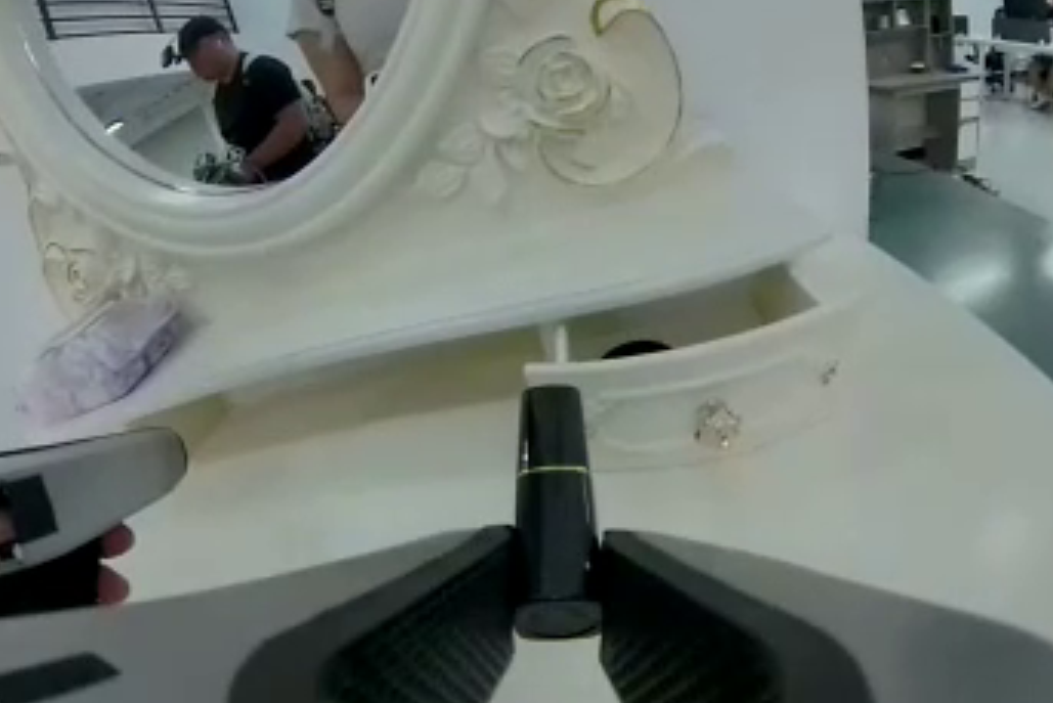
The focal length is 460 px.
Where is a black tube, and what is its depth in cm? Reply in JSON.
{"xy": [554, 449], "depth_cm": 12.2}
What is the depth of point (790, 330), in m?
0.201
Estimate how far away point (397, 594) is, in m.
0.072
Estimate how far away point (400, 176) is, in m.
0.333
